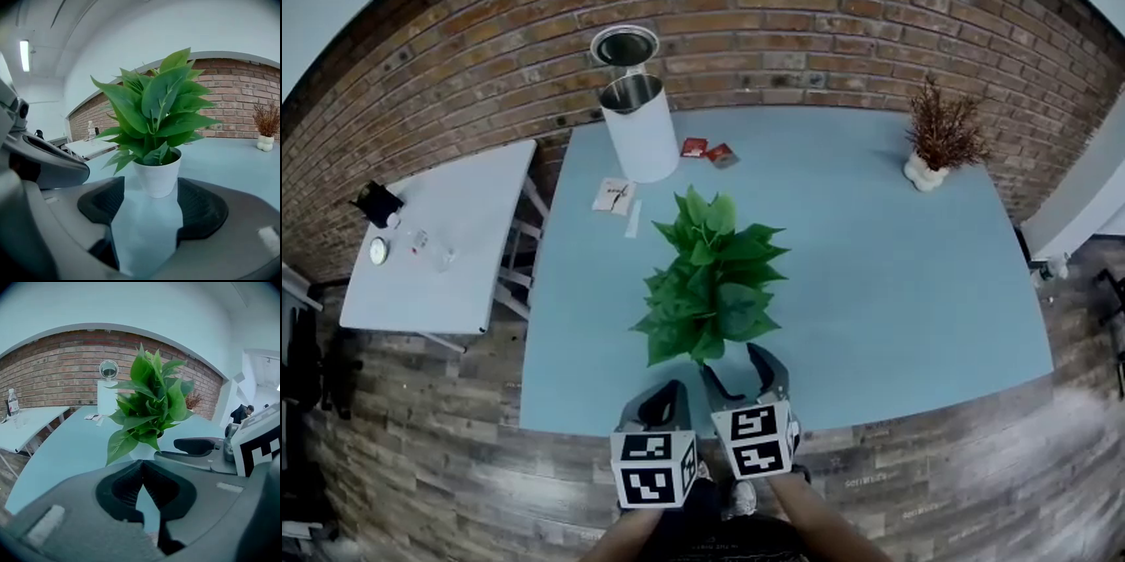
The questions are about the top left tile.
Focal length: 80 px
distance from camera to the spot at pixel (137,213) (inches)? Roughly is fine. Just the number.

5

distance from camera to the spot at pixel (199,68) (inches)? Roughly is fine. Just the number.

17

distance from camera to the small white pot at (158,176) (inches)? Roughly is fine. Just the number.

5

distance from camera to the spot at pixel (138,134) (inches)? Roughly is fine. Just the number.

5

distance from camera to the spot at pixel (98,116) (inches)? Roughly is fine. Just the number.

51

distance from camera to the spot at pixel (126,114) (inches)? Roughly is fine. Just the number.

4

